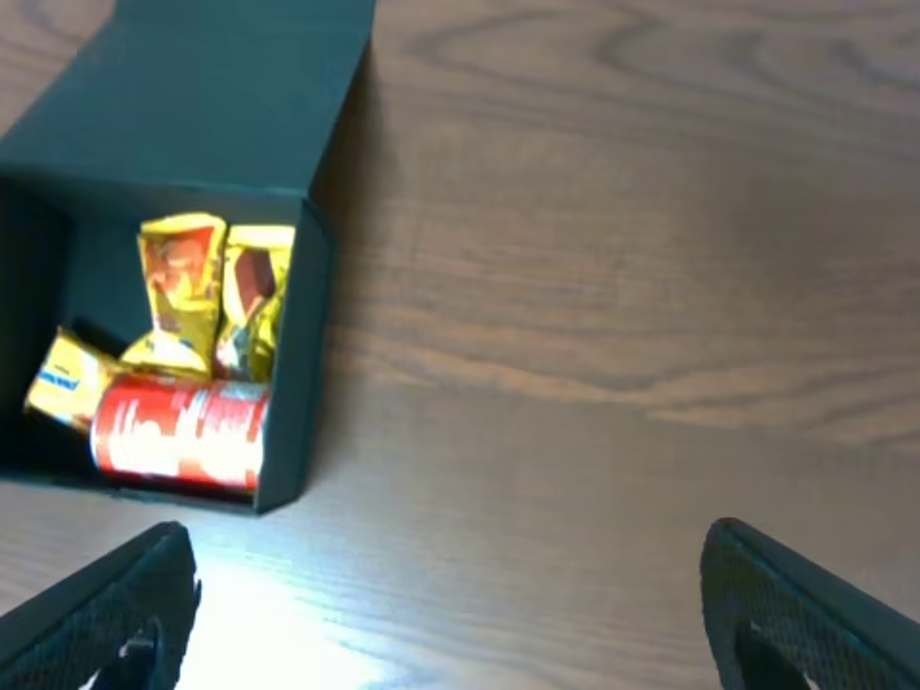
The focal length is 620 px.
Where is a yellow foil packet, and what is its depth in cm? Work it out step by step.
Pixel: (81, 370)
Edges: (53, 417), (90, 348)
Span in the image = √((90 - 53)² + (417 - 348)²) = 78 px
Real span ≈ 5.1 cm
Distance from the camera = focal length · real span / span in the image = 620 · 5.1 / 78 = 40.5 cm
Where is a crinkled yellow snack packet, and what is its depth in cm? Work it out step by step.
Pixel: (179, 238)
Edges: (148, 289), (217, 294)
Span in the image = √((217 - 148)² + (294 - 289)²) = 69 px
Real span ≈ 4.3 cm
Distance from the camera = focal length · real span / span in the image = 620 · 4.3 / 69 = 38.6 cm
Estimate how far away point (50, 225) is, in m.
0.418
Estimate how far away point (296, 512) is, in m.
0.409
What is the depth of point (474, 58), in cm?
45.2
